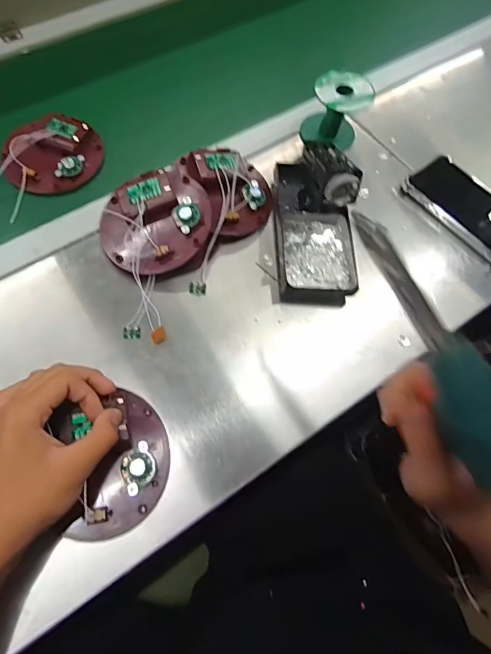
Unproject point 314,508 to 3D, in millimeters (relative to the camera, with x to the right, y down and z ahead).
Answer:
(81, 228, 592)

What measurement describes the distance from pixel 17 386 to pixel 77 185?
0.837 ft

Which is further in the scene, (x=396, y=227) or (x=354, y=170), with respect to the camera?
(x=396, y=227)

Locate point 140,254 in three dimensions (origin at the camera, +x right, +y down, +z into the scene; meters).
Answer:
(-0.111, -0.077, 0.423)

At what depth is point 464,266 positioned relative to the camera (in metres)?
0.499

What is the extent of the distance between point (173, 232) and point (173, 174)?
7.4cm

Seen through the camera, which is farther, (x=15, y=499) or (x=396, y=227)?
(x=396, y=227)

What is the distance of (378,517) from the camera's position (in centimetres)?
57.8

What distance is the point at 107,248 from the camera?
43.9 centimetres

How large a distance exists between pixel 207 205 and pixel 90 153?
0.178m

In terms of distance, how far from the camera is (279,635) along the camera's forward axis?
1.768 ft

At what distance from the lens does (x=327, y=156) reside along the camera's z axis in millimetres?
404

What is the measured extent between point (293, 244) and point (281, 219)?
36mm

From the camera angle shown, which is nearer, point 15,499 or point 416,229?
point 15,499

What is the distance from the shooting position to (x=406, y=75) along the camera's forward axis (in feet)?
2.034

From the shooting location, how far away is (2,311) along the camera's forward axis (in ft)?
1.310

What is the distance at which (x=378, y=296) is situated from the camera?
525mm

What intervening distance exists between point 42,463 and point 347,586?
0.423 m

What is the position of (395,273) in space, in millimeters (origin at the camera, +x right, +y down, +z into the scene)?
(93, -37, 286)

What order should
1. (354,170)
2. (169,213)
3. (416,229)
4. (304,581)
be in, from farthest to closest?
(304,581) → (416,229) → (169,213) → (354,170)

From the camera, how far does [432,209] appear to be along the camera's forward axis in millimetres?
516

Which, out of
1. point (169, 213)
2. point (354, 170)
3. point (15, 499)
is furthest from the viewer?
point (169, 213)

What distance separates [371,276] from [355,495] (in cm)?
28.0
